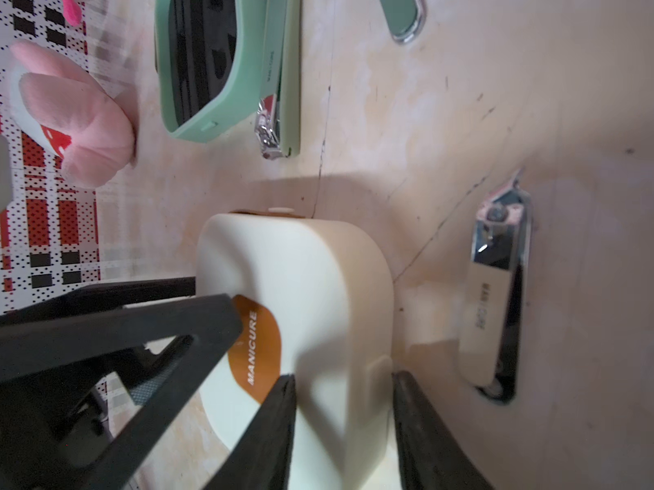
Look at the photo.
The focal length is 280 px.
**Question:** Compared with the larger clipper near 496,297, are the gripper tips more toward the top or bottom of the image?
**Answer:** The gripper tips are nearer the bottom of the image than the larger clipper near 496,297.

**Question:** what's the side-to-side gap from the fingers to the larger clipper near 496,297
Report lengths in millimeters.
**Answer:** The off-center distance of the larger clipper near 496,297 from the gripper centerline is 45 mm to the right.

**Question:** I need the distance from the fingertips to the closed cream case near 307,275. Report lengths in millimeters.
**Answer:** Distance from the fingertips to the closed cream case near 307,275: 42 mm.

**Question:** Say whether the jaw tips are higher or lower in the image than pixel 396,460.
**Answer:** The jaw tips are higher in the image.

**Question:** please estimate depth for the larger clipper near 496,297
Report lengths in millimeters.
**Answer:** The larger clipper near 496,297 lies at roughly 79 mm from the camera.

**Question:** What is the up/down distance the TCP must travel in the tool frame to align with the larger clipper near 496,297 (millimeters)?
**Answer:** In the gripper's own frame, the larger clipper near 496,297's up/down displacement from the approach line is 39 mm up.

